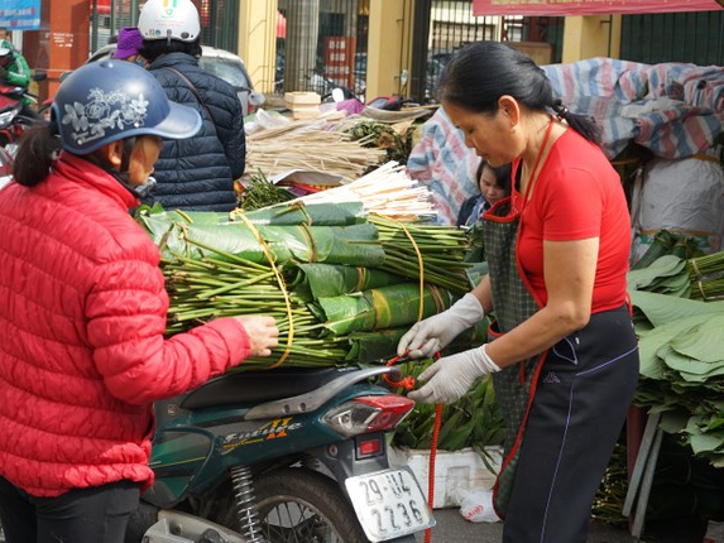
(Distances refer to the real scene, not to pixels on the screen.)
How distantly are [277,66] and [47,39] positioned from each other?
3.85 metres

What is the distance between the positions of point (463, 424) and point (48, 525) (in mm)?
2535

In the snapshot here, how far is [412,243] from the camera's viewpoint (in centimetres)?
380

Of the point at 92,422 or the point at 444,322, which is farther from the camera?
the point at 444,322

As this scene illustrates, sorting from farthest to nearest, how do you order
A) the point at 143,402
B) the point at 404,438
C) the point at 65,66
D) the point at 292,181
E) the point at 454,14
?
1. the point at 65,66
2. the point at 454,14
3. the point at 292,181
4. the point at 404,438
5. the point at 143,402

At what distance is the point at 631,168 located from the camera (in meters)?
6.73

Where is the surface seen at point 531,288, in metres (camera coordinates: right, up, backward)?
(0.42, -0.04, -3.09)

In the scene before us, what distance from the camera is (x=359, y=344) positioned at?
3.59 m

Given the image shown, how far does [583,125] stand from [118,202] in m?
1.15

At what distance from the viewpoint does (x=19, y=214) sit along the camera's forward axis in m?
2.79

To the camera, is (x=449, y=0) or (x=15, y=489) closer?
(x=15, y=489)

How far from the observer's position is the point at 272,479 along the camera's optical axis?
3.61 metres

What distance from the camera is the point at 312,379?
3.61m

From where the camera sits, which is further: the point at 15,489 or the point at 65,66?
the point at 65,66

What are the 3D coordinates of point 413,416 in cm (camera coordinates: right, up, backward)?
(21, -59, -512)

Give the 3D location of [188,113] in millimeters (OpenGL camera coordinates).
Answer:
(-411, 376, -2966)

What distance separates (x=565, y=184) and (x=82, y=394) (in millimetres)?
1189

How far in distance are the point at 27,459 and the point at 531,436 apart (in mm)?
1219

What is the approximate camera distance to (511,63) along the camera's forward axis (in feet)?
9.69

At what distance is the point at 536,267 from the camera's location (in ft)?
10.0

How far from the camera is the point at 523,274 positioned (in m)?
3.09

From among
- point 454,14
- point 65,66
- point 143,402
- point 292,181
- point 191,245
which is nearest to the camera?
point 143,402

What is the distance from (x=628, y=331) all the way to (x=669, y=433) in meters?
1.71
